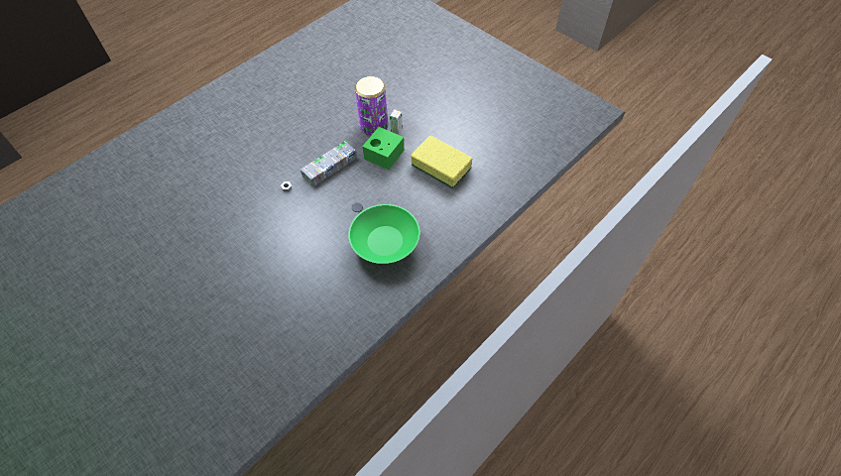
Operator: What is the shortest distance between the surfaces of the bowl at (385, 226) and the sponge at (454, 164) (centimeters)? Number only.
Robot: 12.3
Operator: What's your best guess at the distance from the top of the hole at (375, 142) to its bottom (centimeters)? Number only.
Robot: 1.4
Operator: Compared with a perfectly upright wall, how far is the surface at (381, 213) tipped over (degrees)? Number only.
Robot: 48
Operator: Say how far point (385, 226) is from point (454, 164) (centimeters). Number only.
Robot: 20.5
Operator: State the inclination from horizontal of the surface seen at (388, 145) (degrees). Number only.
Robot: 1
